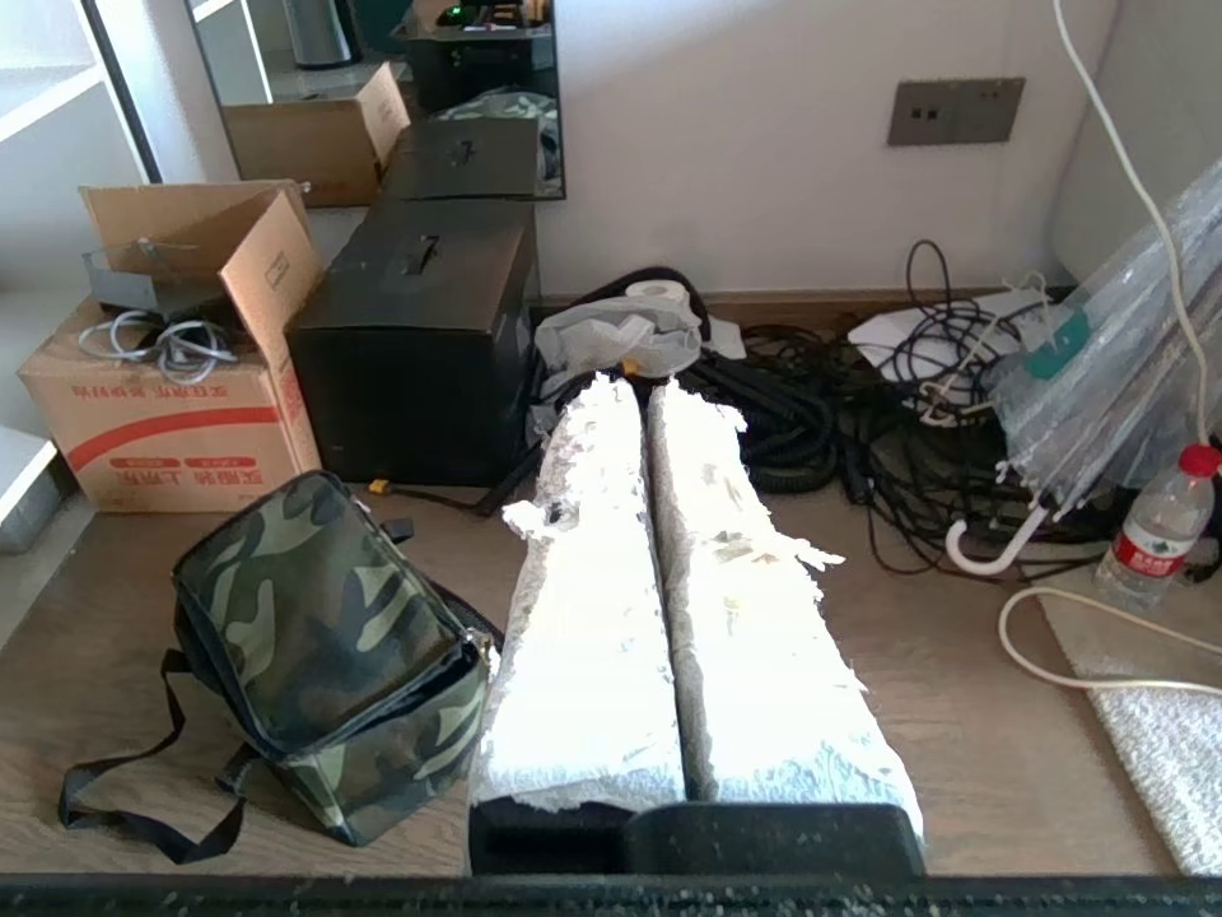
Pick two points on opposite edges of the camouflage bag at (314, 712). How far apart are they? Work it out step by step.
True span ≈ 28.7 cm
Opposite edges: (179, 641), (449, 784)
Span in pixels = √((449 − 179)² + (784 − 641)²) = 306 px
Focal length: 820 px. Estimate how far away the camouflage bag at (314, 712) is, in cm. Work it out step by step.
Distance = focal length × true span / span in pixels = 820 × 28.7 / 306 = 76.9 cm
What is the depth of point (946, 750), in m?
0.795
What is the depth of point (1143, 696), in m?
0.823
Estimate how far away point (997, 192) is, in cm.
124.0
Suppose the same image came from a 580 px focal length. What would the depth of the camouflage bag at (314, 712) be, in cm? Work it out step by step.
Distance = focal length × true span / span in pixels = 580 × 28.7 / 306 = 54.4 cm
